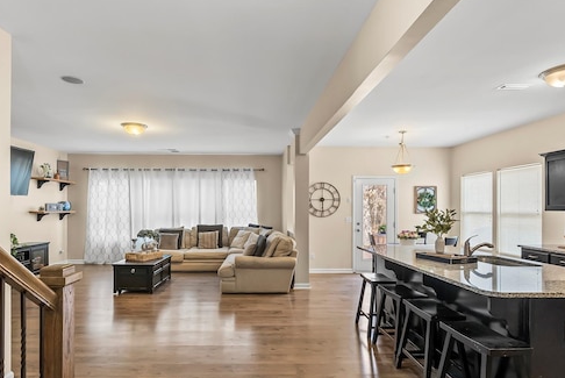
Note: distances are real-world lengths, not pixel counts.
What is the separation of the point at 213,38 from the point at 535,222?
5.40m

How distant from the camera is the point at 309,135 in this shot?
5082mm

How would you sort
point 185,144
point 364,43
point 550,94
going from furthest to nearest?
point 185,144
point 550,94
point 364,43

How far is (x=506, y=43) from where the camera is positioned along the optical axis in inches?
120

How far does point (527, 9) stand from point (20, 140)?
7.71 meters

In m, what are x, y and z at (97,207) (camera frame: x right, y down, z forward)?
(-4.33, 0.44, 8.38)

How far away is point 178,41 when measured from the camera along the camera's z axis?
2877mm

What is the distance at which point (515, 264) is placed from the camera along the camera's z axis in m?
3.05

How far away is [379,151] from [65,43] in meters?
6.26

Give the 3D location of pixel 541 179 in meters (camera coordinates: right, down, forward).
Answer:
(3.70, -0.12, 5.60)

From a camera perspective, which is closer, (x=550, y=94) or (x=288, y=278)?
(x=550, y=94)

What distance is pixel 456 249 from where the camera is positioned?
3.52 meters

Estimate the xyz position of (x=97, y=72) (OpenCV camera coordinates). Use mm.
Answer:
(-1763, -1100, 3468)

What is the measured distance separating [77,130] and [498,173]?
7.10 m

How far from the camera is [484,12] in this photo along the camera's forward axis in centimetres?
258

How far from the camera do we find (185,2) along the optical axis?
7.75 feet

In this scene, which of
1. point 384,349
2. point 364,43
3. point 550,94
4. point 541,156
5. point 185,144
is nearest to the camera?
point 364,43

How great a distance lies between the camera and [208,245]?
7989 millimetres

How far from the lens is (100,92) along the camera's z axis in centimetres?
405

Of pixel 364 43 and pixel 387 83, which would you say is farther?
pixel 387 83

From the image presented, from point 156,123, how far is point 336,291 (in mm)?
3824

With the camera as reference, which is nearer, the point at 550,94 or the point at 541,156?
the point at 550,94

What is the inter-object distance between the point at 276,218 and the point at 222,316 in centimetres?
467
